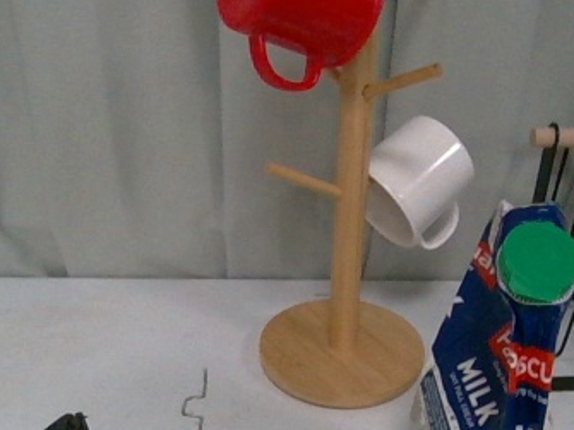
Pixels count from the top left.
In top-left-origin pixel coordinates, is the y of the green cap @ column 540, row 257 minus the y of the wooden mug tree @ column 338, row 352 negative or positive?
negative
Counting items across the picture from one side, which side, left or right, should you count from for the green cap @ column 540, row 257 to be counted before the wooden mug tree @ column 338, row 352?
right
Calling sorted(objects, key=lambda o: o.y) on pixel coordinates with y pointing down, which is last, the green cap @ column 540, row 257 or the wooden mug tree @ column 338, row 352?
the wooden mug tree
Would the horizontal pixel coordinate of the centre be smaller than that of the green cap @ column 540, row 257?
yes
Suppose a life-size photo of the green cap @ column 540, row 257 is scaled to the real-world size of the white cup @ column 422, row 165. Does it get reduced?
no
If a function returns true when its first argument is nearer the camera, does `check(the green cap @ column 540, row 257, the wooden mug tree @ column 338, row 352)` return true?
yes
